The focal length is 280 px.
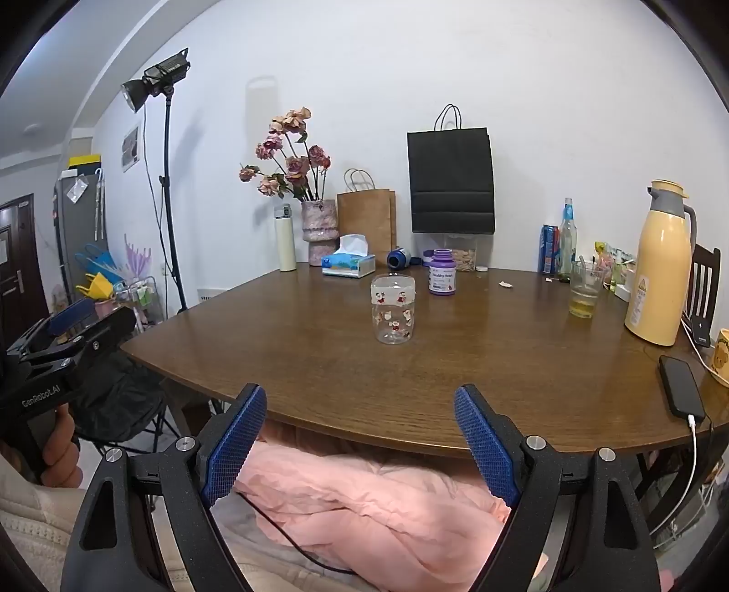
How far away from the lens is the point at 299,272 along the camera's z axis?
93.2 centimetres

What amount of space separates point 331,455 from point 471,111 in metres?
1.015

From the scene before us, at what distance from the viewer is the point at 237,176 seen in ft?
3.642

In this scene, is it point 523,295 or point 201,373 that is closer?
point 201,373

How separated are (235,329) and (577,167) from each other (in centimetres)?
111.2

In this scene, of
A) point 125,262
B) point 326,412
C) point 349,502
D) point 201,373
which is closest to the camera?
point 349,502

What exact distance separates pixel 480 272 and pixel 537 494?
87.3cm

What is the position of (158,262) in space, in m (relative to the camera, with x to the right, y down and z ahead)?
(-1.392, -0.318, 1.551)

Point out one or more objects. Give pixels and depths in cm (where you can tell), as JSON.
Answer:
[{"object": "purple pill bottle", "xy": [442, 273], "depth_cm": 60.5}, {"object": "cup", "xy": [393, 309], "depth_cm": 39.5}, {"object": "yellow thermos", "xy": [660, 268]}, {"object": "tissue box", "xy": [348, 263], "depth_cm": 80.0}, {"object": "charging phone", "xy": [681, 387]}]

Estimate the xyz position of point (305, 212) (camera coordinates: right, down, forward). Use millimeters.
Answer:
(-194, -340, 937)

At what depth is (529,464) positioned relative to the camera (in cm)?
6.2

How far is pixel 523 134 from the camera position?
679 millimetres

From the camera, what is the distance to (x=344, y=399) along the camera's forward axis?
0.996 feet

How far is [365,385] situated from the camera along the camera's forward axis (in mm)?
327

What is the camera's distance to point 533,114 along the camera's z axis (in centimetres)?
63.1

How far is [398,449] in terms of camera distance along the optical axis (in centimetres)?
24.1

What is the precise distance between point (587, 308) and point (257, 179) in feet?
4.151

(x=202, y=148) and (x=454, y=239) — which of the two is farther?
(x=202, y=148)
